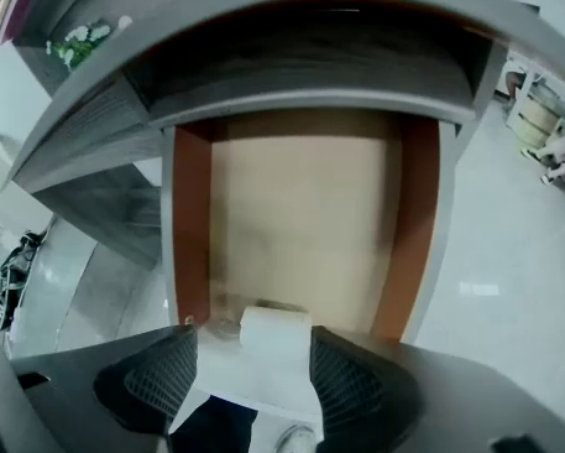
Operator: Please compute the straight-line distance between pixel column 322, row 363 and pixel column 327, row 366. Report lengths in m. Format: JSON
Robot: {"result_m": 0.004}
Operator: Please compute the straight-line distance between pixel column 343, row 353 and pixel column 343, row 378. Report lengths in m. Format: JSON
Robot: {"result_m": 0.012}
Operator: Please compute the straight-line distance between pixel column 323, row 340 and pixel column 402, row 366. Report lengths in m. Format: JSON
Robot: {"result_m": 0.036}
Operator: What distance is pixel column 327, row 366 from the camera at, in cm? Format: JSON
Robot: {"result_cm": 7.3}
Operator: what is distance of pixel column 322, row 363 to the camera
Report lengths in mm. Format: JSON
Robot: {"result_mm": 76}
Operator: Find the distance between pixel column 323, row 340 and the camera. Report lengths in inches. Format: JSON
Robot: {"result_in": 3.1}
